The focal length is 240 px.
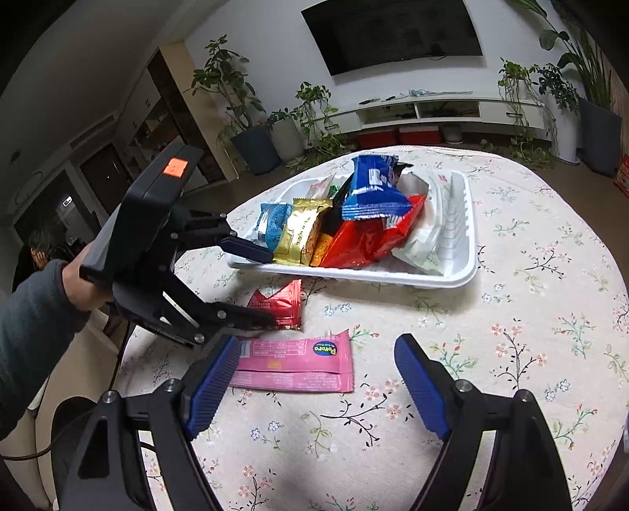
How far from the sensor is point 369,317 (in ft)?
0.581

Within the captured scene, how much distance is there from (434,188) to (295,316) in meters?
0.176

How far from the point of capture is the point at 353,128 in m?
1.555

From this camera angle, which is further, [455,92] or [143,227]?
[455,92]

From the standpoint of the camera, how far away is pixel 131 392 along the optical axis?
210 millimetres

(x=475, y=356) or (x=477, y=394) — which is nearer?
(x=477, y=394)

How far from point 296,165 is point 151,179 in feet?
6.776

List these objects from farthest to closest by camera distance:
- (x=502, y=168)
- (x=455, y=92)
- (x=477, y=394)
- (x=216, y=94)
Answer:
(x=216, y=94)
(x=455, y=92)
(x=502, y=168)
(x=477, y=394)

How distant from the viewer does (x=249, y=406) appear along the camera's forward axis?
0.525ft

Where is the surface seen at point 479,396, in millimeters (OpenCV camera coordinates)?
(55, 42, 59)

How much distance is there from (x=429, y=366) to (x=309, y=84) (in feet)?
6.991

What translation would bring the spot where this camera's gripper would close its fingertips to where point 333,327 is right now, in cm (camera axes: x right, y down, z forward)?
(1.3, 0.6, 5.3)

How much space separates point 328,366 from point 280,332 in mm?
57

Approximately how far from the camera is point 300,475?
0.365 ft

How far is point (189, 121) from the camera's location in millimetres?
2113

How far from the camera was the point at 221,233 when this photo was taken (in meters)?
0.216

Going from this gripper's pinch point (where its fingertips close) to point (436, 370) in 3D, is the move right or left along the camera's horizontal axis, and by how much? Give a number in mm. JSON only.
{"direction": "right", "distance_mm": 45}

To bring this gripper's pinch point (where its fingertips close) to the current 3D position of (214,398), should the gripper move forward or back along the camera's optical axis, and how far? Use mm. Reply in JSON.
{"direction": "back", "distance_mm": 54}

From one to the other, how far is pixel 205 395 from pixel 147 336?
0.292 meters

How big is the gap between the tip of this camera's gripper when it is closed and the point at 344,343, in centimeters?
4.5

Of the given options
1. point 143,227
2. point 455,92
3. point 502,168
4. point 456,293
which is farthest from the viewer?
point 455,92

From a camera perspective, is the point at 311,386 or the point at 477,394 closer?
the point at 477,394

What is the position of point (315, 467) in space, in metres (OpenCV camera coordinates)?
(0.001, 0.121, 0.112)

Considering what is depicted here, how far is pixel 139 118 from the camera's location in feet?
7.507

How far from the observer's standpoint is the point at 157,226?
0.378ft

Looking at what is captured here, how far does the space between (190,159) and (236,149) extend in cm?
241.7

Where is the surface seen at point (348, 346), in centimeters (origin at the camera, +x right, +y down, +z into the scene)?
(2.4, 5.3, 16.4)
